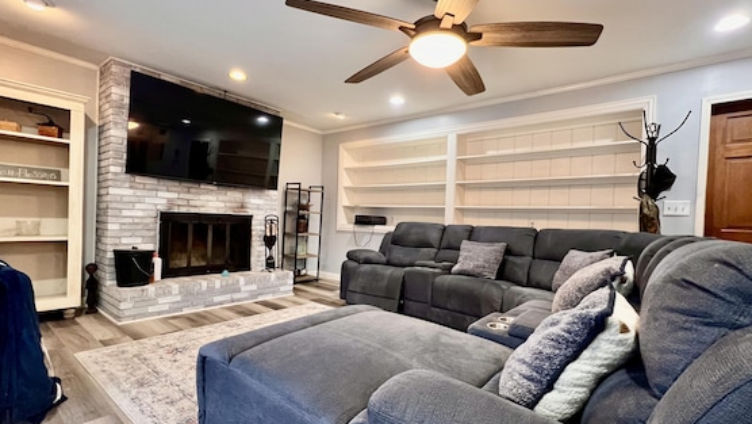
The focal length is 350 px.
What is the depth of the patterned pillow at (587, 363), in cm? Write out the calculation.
Edges: (632, 306), (552, 420)
Actual size ≈ 35.3 cm
Size in the image = √((632 - 552)² + (420 - 306)²) = 139 px
Depth = focal length · actual size / size in the image = 350 · 35.3 / 139 = 88.9 cm
